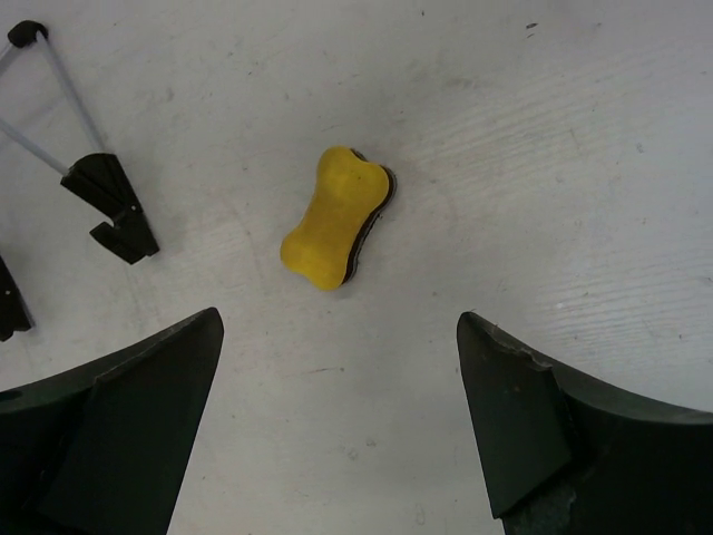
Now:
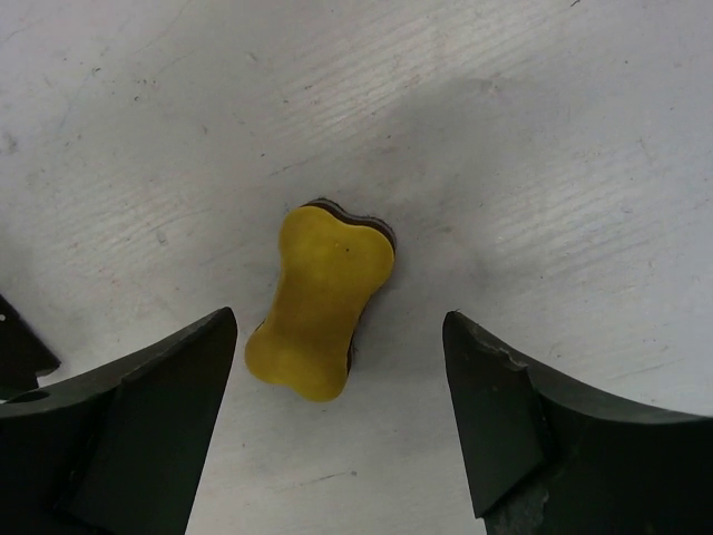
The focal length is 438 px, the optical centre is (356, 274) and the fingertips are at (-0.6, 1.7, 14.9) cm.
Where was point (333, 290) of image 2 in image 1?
[346, 206]
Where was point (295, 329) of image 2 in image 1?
[316, 232]
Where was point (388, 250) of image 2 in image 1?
[385, 180]
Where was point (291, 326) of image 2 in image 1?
[314, 229]
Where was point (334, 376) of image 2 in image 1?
[338, 269]
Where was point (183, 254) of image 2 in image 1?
[256, 179]
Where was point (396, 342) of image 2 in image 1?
[389, 262]
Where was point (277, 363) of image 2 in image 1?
[301, 257]
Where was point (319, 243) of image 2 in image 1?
[341, 171]
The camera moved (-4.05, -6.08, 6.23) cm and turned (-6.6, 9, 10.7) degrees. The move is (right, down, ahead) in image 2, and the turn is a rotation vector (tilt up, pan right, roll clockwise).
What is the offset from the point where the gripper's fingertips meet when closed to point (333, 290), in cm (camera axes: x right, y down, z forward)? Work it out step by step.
Match in image 1: (346, 206)
Lens distortion: small
Corrected for the turn = (346, 206) rotated by (6.6, -9, -10.7) degrees = (258, 161)
Parallax in y = 161 - 290 = -129 px
Pixels from centre = 161 - 274 = -113 px
Depth = (focal length · move down - pixels from centre · move ahead) / parallax = (438 · (-6.08) - (-113) · 6.23) / (-129) = (-2663.04 - (-703.99)) / (-129) = -1959.05 / (-129) = 15.2 cm
Right of the camera = (x - centre x) · depth / focal length = (333 - 356) · 15.2 / 438 = -0.8 cm
Down from the camera = (y - centre y) · depth / focal length = (290 - 274) · 15.2 / 438 = 0.6 cm
Offset = (right, down, depth) - fingertips = (-0.8, 0.6, 15.2) - (-0.6, 1.7, 14.9) = (-0.2, -1.1, 0.3) cm
Is that point where the fingertips would close? maybe
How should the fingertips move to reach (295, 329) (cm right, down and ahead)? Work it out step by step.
Match in image 1: (316, 232)
Lens distortion: small
Corrected for the turn = (316, 232) rotated by (6.6, -9, -10.7) degrees = (232, 194)
Parallax in y = 194 - 329 = -135 px
Pixels from centre = 194 - 274 = -80 px
Depth = (focal length · move down - pixels from centre · move ahead) / parallax = (438 · (-6.08) - (-80) · 6.23) / (-135) = (-2663.04 - (-498.4)) / (-135) = -2164.64 / (-135) = 16.0 cm
Right of the camera = (x - centre x) · depth / focal length = (295 - 356) · 16.0 / 438 = -2.2 cm
Down from the camera = (y - centre y) · depth / focal length = (329 - 274) · 16.0 / 438 = 2.0 cm
Offset = (right, down, depth) - fingertips = (-2.2, 2.0, 16.0) - (-0.6, 1.7, 14.9) = (-1.6, 0.3, 1.1) cm
Is that point where the fingertips would close? maybe
